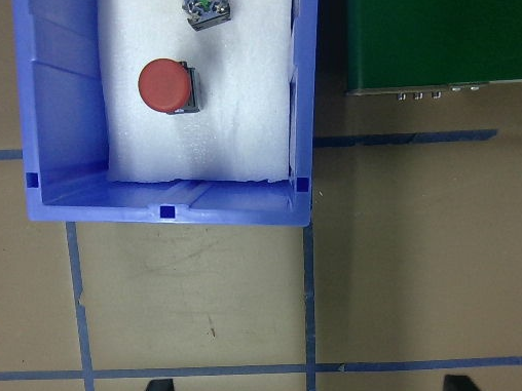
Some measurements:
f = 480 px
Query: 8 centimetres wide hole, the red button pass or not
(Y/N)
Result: Y
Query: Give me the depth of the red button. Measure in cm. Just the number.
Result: 34.7
